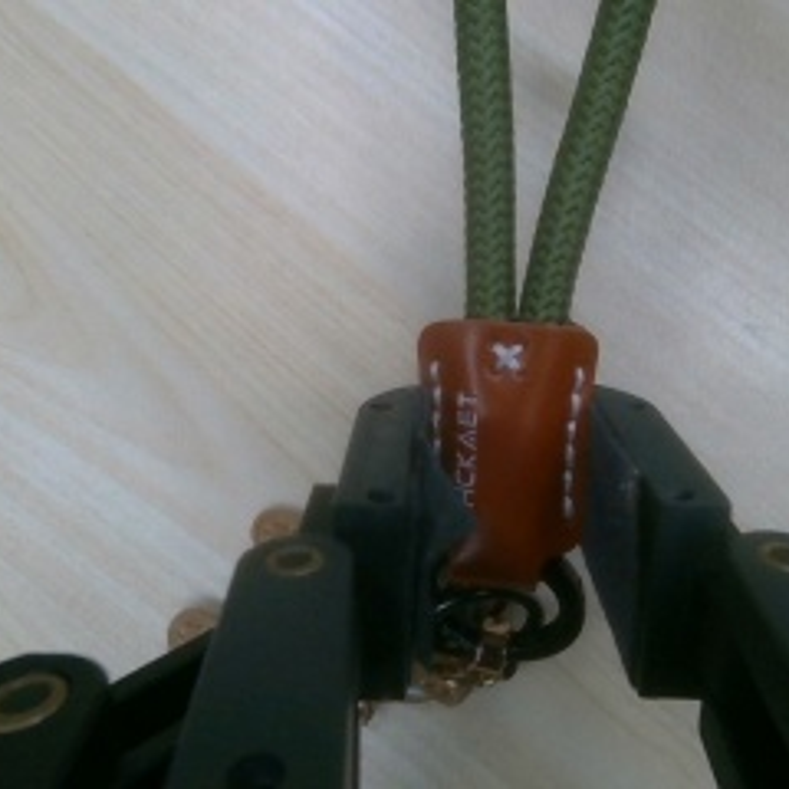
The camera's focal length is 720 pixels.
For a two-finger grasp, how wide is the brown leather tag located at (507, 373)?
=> About 0.7 inches.
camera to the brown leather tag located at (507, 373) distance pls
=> It's 3.3 inches away.
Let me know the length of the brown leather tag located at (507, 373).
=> Approximately 1.2 inches.
